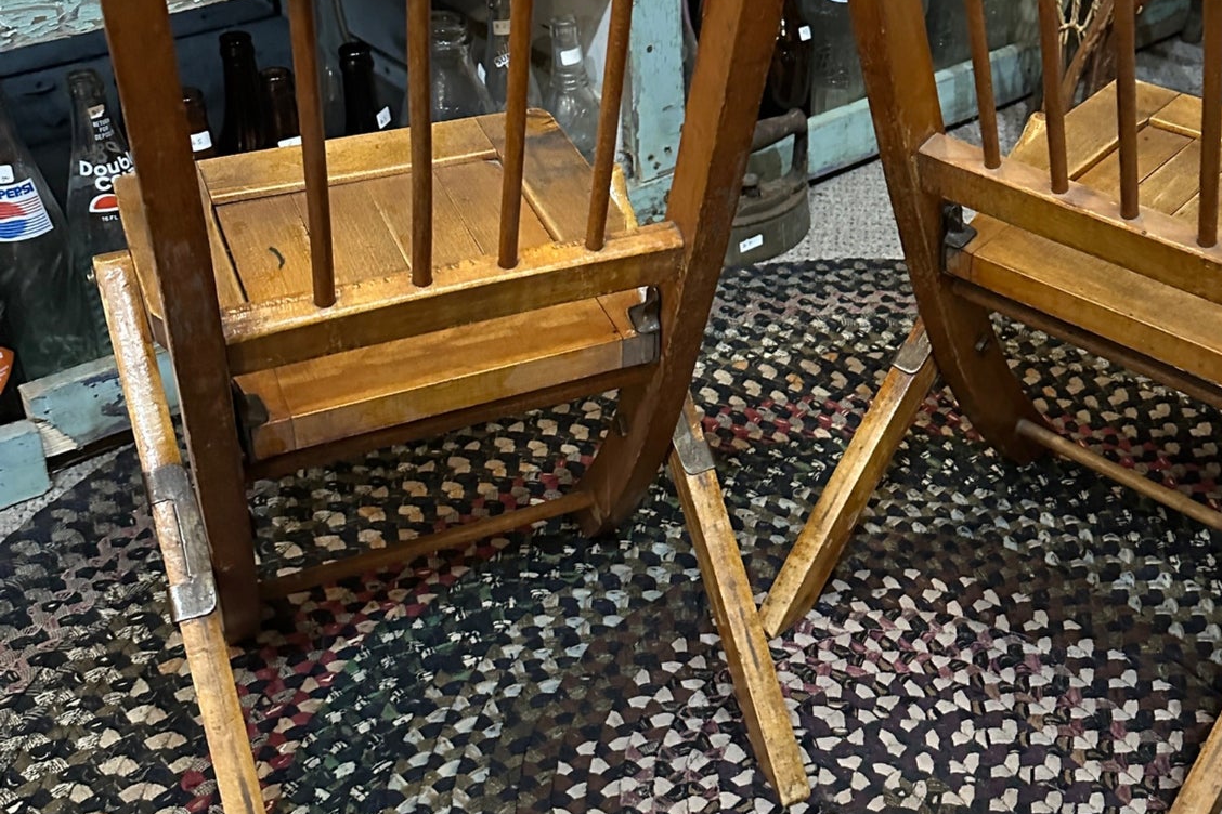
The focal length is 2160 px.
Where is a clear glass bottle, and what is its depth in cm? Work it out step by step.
Position in the image: (94, 188)
Edge pixels: (91, 69), (98, 354)
Apparent size = √((98 - 91)² + (354 - 69)²) = 285 px
True size ≈ 24.1 cm
Distance = focal length · true size / apparent size = 2160 · 24.1 / 285 = 182.7 cm
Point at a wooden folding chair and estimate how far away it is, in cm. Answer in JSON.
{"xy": [431, 209], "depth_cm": 130.5}
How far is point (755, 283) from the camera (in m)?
2.00
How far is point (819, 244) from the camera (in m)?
2.09
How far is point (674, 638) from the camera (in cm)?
159.2
